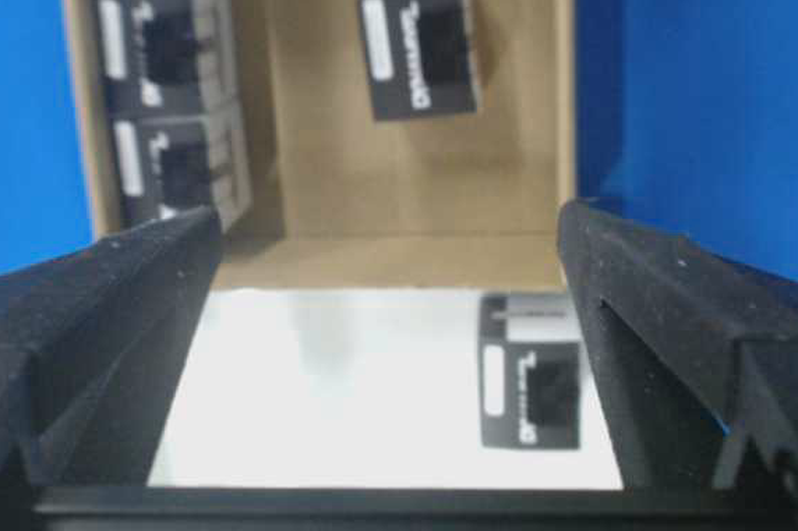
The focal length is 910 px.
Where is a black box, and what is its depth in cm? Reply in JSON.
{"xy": [416, 22], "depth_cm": 39.3}
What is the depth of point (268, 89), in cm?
46.7
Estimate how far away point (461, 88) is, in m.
0.40
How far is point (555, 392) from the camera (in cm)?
42.9
